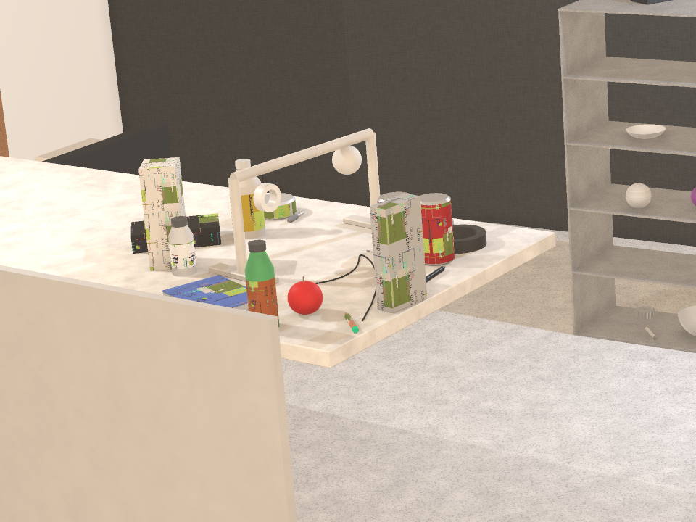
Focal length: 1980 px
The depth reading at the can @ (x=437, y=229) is 3.59 m.
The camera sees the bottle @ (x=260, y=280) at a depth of 3.32 m.
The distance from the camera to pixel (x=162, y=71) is 7.02 m.
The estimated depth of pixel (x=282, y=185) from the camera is 6.86 m.
